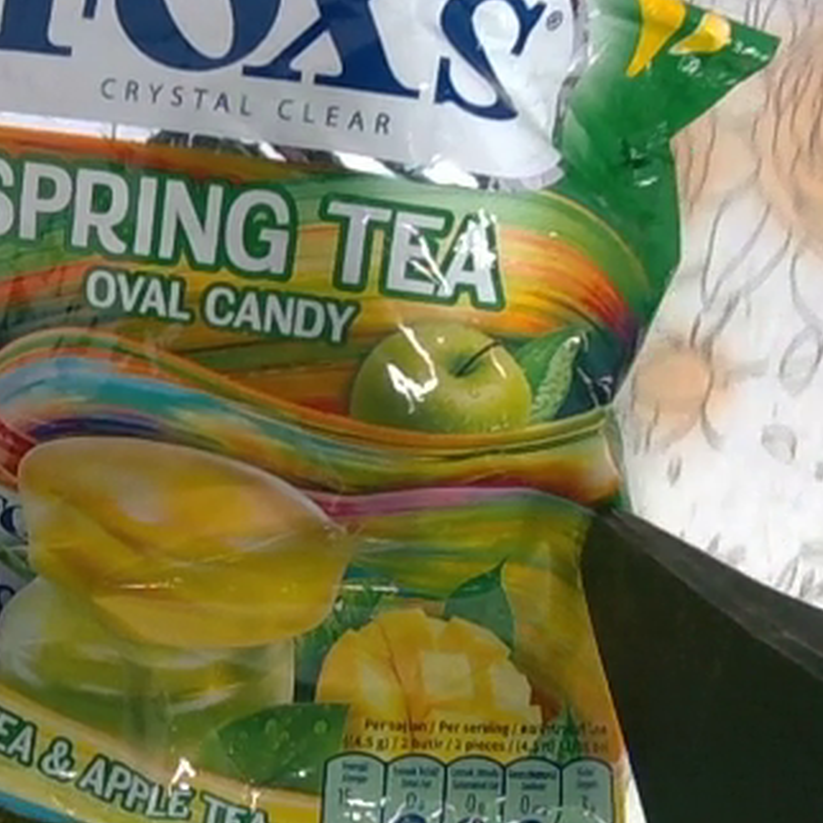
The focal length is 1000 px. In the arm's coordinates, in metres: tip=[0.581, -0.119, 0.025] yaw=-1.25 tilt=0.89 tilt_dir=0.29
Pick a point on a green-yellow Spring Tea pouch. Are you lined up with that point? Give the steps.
Green-yellow Spring Tea pouch: at (251, 369)
Spot straight below the gripper: (282, 532)
Offset right in the picture ≈ -0.004 m
Offset up in the picture ≈ 0.023 m
Picture right, in the arm's axes = (cos(yaw), sin(yaw)) = (cos(-1.25), sin(-1.25)) = (0.315, -0.949)
Picture up, in the arm's axes = (-sin(yaw), cos(yaw)) = (0.949, 0.315)
Move = offset right · picture right + offset up · picture up = -0.004 · (0.315, -0.949) + 0.023 · (0.949, 0.315) = (0.021, 0.011) m
Goal = tip + move = (0.581, -0.119) + (0.021, 0.011) = (0.602, -0.108) m
Length of the move = √(0.021² + 0.011²) = 0.024 m
Lined up (within 0.02 m)? 0.024 ≥ 0.02, so no
